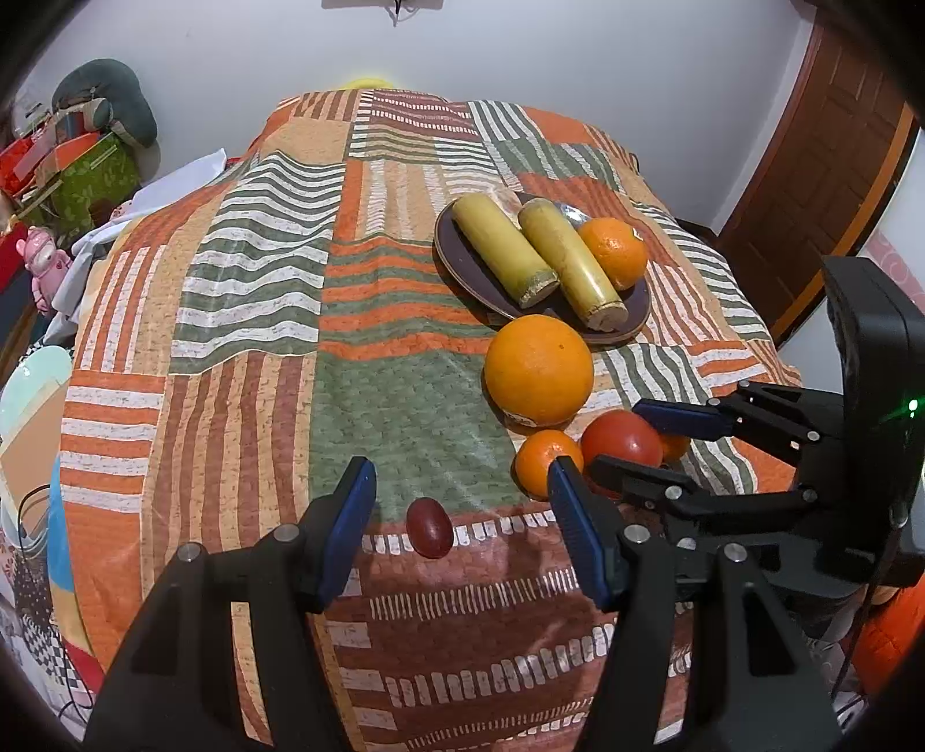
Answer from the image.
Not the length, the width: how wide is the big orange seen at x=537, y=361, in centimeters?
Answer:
About 6 centimeters across.
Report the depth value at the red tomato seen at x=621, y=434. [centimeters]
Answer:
Approximately 16 centimeters.
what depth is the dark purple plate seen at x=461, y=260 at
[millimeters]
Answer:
The depth is 257 millimeters.
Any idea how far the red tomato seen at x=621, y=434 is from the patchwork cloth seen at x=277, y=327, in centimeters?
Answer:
~21 centimeters
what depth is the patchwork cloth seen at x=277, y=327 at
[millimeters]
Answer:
Looks like 204 millimeters.
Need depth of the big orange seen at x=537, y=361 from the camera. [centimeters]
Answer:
I'd say 18 centimeters.
